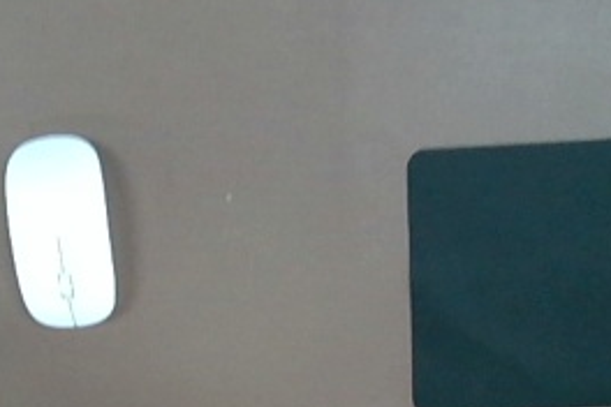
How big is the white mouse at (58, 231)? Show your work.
True size ≈ 11.6 cm
Endpoints: (48, 135), (70, 328)
Size in pixels = √((70 − 48)² + (328 − 135)²) = 194 px
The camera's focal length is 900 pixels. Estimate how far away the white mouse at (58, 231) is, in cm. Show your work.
Distance = focal length × true size ÷ size in pixels = 900 × 11.6 ÷ 194 = 53.8 cm
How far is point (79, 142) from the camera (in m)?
0.522
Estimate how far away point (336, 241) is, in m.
0.535
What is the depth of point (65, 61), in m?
0.518
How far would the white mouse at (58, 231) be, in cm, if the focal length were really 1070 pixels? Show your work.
Distance = focal length × true size ÷ size in pixels = 1070 × 11.6 ÷ 194 = 64.0 cm
